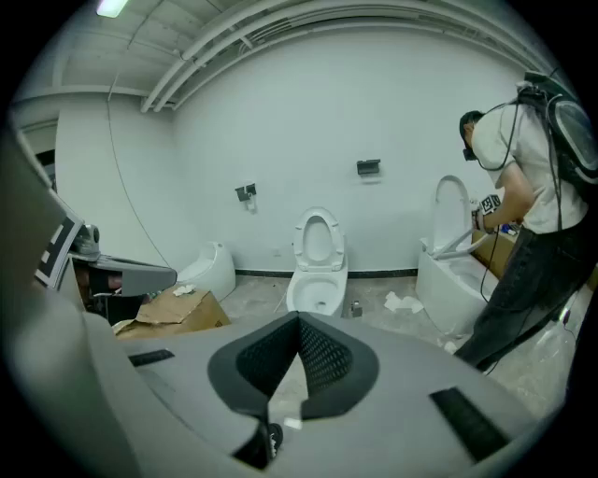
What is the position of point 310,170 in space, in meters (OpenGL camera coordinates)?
(0.104, 0.574, -1.110)

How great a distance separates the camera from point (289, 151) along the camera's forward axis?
1.091m

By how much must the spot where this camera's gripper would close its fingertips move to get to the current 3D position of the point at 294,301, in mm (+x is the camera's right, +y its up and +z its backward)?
(-13, -317, -687)

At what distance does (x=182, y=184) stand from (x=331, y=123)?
196.6 cm

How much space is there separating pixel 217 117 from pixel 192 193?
0.994 m

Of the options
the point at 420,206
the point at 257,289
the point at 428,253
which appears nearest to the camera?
the point at 428,253

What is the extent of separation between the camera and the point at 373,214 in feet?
3.612

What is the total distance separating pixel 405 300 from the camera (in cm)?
91.1

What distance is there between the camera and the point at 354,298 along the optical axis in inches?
44.82

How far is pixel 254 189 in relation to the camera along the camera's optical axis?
1.305 metres

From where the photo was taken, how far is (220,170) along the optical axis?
1323 millimetres

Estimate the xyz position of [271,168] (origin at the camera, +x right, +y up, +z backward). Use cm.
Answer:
(-24.3, 63.9, -119.0)

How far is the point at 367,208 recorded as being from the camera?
3.603ft

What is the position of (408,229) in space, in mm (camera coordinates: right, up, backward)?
(968, 84, -1048)

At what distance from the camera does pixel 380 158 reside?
91.8 centimetres

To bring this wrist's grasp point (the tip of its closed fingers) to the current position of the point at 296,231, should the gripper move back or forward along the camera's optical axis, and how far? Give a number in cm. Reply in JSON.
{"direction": "forward", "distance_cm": 88.9}

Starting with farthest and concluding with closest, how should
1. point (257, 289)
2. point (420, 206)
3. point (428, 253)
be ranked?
1. point (257, 289)
2. point (420, 206)
3. point (428, 253)

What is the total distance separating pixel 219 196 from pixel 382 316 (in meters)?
1.966

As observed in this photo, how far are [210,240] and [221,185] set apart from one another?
2.694 ft

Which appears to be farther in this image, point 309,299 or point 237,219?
point 237,219

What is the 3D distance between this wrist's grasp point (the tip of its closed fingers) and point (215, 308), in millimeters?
1022

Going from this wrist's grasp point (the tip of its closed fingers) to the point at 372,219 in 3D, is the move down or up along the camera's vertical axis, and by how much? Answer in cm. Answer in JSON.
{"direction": "up", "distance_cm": 21.5}

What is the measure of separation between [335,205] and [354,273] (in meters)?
0.703

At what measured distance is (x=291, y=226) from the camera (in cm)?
136.1

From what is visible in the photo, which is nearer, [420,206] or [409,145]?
[409,145]

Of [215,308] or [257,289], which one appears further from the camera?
[257,289]

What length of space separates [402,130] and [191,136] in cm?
217.3
